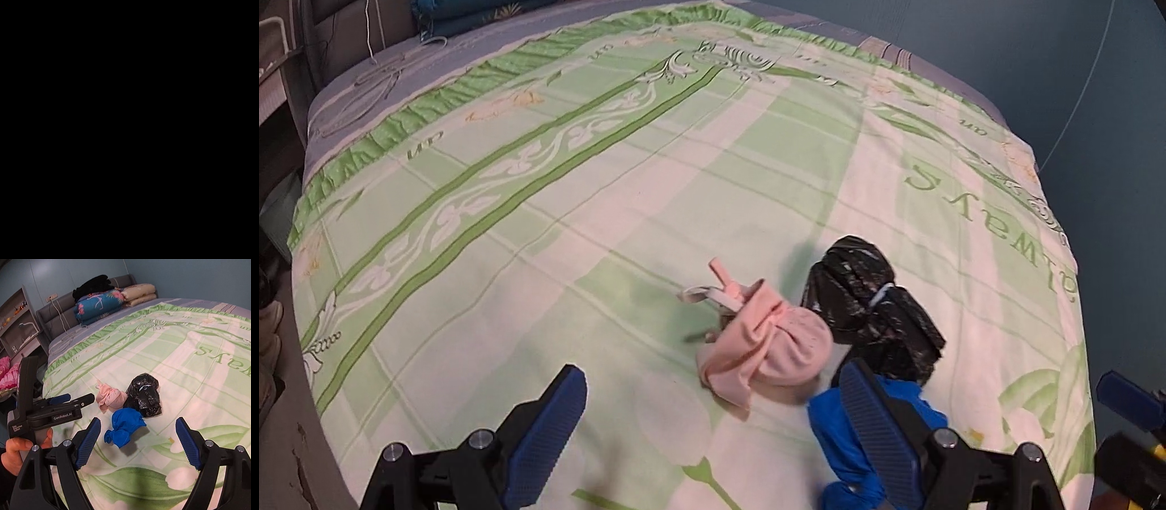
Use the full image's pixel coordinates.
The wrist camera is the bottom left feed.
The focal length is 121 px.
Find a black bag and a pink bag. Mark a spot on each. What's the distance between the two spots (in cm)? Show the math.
Black bag: at (145, 394), depth ≈ 25.1 cm
Pink bag: at (111, 397), depth ≈ 26.2 cm
Gap across the image ≈ 7.5 cm
Depth gap = 26.2 - 25.1 = 1.1 cm
Straight-line distance = sqrt(gap across the image^2 + depth gap^2) = sqrt(7.5^2 + 1.1^2) = 7.6 cm
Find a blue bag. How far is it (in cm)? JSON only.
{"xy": [126, 426], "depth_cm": 21.1}
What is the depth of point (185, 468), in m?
0.155
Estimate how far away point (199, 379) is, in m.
0.280
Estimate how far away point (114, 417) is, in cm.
23.4
